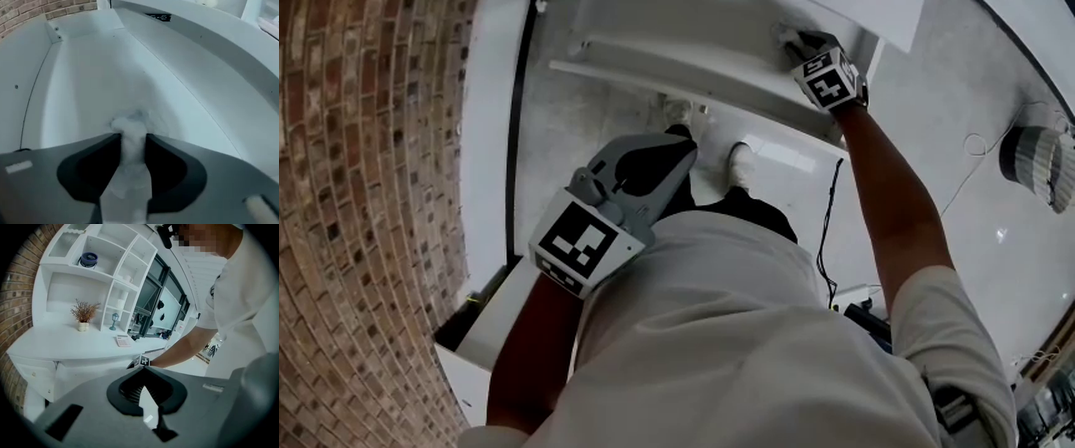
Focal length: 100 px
Q: i need the depth for the open drawer @ column 69, row 74
[1] 110 mm [2] 186 mm
A: [2] 186 mm
Q: How far does the point at column 40, row 114 lie from the point of view of this shot?
[1] 139 mm [2] 219 mm [3] 88 mm
A: [1] 139 mm
Q: How far is it from the open drawer @ column 69, row 74 over to the point at column 66, row 124?
[1] 248 mm [2] 116 mm
A: [2] 116 mm
Q: Let me know the depth of the point at column 146, row 75.
[1] 104 mm [2] 371 mm [3] 196 mm [4] 700 mm
A: [3] 196 mm
Q: Say the depth of the point at column 72, row 7.
[1] 1563 mm [2] 2958 mm [3] 437 mm [4] 826 mm
A: [3] 437 mm
Q: farther from camera: the point at column 85, row 18 than the point at column 179, row 110?
[1] No [2] Yes
A: [2] Yes
Q: Checking: how far is the point at column 40, row 114 from the point at column 61, row 66?
[1] 277 mm [2] 133 mm
A: [2] 133 mm
